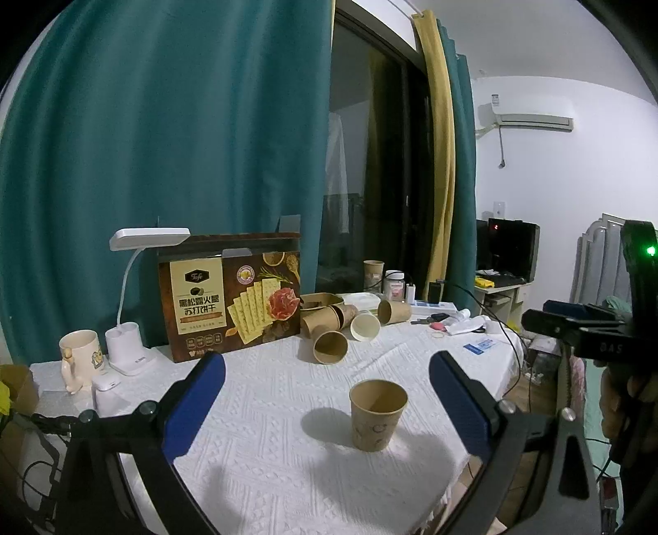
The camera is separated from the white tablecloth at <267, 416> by 0.348 m.
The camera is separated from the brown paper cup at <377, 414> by 0.255 m.
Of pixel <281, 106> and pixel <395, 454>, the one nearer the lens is pixel <395, 454>.
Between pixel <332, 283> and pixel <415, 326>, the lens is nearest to pixel <415, 326>.
